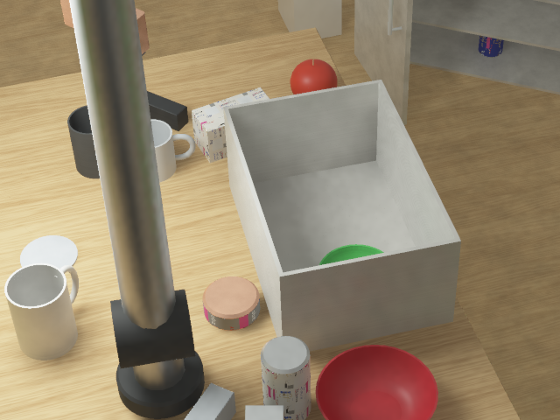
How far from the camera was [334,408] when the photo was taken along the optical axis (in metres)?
1.707

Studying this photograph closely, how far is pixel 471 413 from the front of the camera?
1.711 m

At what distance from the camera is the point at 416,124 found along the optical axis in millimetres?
3176

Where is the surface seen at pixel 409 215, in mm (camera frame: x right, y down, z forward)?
(204, 9, 1947)

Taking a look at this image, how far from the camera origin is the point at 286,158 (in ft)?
6.704

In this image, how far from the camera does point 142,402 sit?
5.578 ft

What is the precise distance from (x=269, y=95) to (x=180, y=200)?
30.9cm

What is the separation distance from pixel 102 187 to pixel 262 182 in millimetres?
576

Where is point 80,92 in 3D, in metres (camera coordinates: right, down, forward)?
(-0.366, -0.216, 2.261)

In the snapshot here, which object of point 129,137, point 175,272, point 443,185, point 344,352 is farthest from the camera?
point 443,185

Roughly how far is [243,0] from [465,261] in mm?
1198

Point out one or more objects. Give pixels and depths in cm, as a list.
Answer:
- can [231,303]: 182.7 cm
- mug [46,321]: 174.9 cm

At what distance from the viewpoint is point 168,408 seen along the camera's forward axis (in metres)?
1.702

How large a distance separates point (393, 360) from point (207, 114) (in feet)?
1.920

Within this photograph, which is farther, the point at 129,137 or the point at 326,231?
the point at 326,231

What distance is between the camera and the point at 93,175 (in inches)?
81.98

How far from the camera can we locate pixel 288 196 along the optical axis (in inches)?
80.20

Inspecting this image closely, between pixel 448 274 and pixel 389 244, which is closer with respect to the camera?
pixel 448 274
